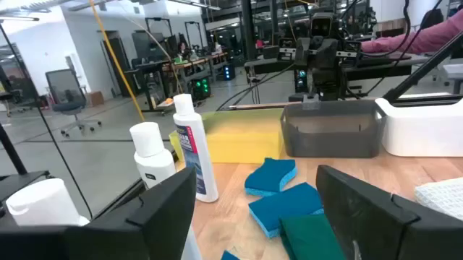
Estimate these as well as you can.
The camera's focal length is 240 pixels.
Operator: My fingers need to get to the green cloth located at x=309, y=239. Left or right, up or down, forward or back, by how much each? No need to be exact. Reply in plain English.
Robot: 8 centimetres to the right, 15 centimetres down and 11 centimetres forward, gripper frame.
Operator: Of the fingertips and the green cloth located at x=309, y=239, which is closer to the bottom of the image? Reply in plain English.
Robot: The green cloth located at x=309, y=239 is nearer the bottom of the image than the fingertips.
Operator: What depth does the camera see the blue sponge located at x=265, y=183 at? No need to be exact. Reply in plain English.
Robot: 40 centimetres, roughly.
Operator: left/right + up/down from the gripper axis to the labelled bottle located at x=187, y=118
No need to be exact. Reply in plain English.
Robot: The in-plane displacement from the gripper axis to the labelled bottle located at x=187, y=118 amounts to 8 centimetres to the left and 4 centimetres down.
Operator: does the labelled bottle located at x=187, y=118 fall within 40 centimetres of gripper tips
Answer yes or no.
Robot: yes
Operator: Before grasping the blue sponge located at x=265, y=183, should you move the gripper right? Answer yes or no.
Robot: yes
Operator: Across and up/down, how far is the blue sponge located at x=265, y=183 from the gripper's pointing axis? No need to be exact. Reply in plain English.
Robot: The in-plane displacement from the gripper axis to the blue sponge located at x=265, y=183 amounts to 4 centimetres to the right and 16 centimetres down.
